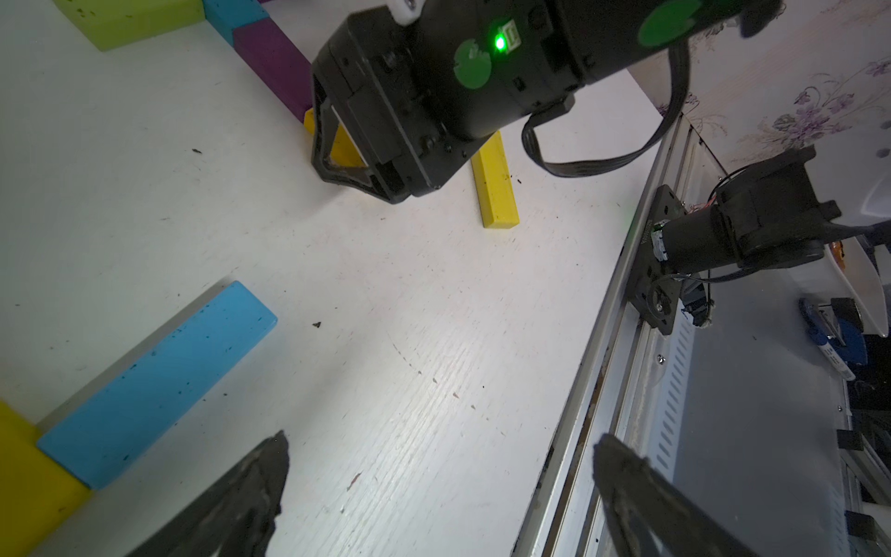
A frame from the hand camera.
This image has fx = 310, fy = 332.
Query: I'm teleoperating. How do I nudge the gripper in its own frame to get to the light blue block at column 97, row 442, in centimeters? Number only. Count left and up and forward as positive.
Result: [13.6, -2.3, 2.0]
